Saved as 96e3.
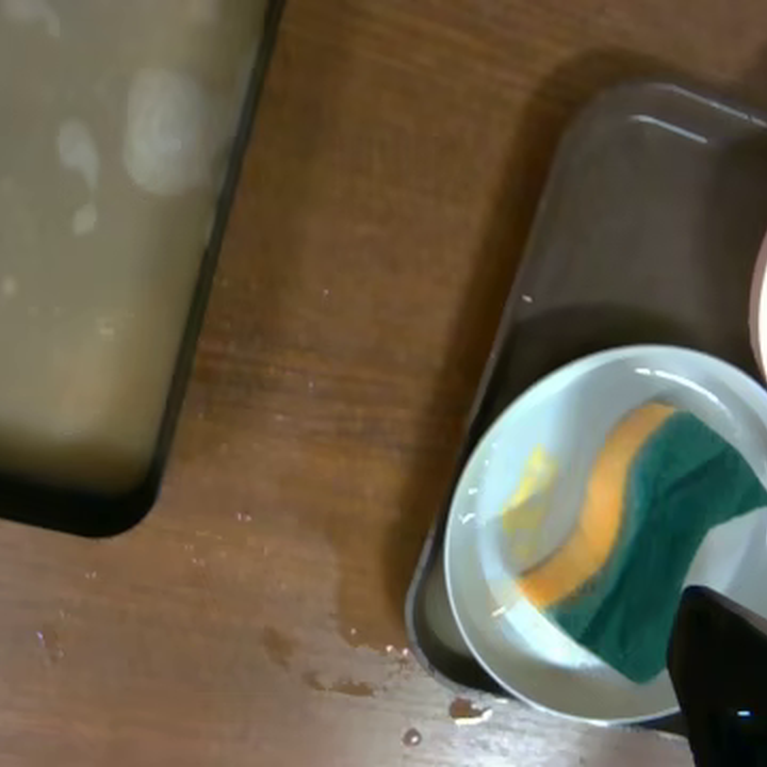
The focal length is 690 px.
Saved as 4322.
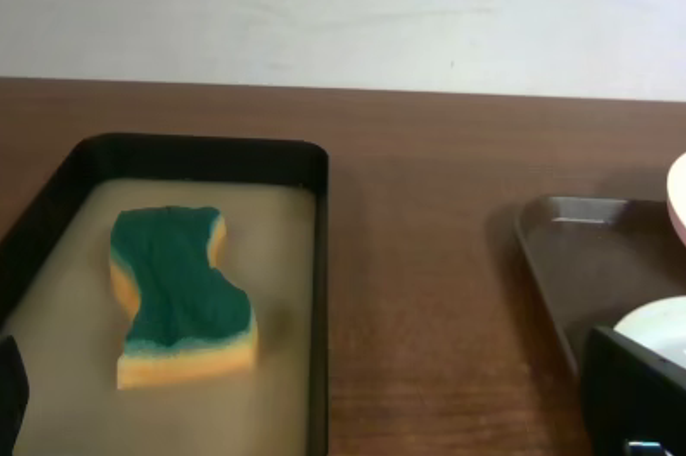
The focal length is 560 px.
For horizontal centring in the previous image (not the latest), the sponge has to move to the left.
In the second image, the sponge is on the left.
